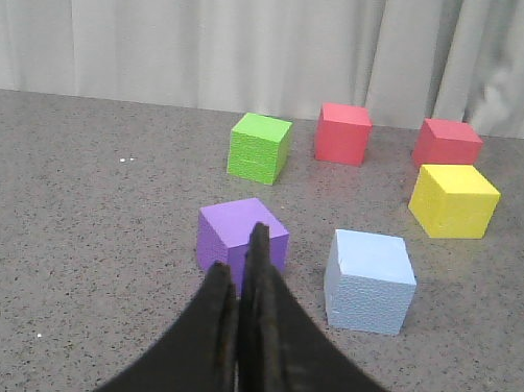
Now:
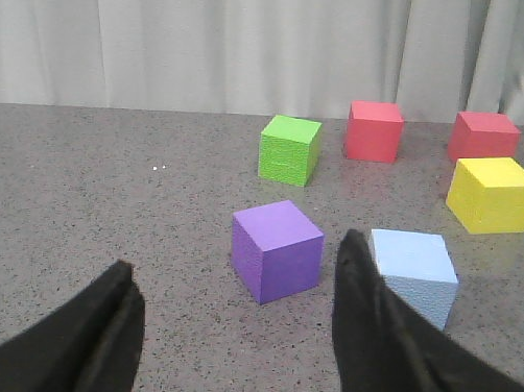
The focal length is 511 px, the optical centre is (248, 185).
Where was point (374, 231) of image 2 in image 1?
[338, 232]
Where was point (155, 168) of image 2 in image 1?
[122, 160]
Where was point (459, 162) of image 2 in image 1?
[423, 167]
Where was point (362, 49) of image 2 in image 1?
[335, 52]
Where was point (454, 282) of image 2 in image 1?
[412, 283]
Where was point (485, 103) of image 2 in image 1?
[451, 112]
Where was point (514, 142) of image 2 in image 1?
[476, 150]
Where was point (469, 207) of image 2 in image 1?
[430, 212]
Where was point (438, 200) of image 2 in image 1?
[402, 204]
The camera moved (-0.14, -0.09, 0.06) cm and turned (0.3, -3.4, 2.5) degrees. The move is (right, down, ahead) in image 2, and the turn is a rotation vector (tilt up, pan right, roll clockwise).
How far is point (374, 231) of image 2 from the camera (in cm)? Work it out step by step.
In image 1: (338, 232)
Lens distortion: small
Without the rotation = (338, 232) rotated by (-0.3, 3.4, -2.5) degrees = (372, 231)
Disparity in x = 372 - 374 = -2 px, too small to triangulate
Estimated depth ≈ 44.5 cm
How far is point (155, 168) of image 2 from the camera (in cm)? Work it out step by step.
In image 1: (122, 160)
Lens distortion: small
Without the rotation = (122, 160) rotated by (-0.3, 3.4, -2.5) degrees = (153, 168)
Disparity in x = 153 - 155 = -2 px, too small to triangulate
Estimated depth ≈ 64.4 cm
